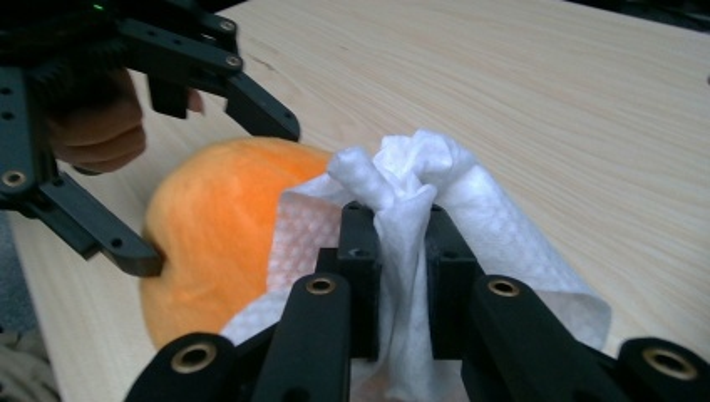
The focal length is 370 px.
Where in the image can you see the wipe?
(419, 180)

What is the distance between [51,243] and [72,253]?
0.077ft

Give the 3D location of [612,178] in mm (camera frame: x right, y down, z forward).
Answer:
(180, -16, 253)

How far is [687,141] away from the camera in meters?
0.270

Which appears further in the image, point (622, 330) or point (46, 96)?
point (622, 330)

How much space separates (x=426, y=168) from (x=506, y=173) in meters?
0.183

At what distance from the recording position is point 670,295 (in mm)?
195

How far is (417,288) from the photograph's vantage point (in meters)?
0.083

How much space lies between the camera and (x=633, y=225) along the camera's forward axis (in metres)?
0.226

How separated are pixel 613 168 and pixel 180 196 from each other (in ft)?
0.922

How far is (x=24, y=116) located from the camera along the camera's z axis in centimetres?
12.4

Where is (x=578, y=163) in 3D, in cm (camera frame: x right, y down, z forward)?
(16.4, -2.7, 26.5)

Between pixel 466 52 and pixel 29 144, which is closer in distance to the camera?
pixel 29 144

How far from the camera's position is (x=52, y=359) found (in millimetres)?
201

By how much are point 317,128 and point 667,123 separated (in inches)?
11.08

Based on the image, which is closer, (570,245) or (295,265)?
(295,265)

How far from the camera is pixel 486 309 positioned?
6.2 cm

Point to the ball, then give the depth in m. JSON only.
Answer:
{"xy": [218, 218], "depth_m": 0.108}

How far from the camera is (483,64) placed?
36.5cm
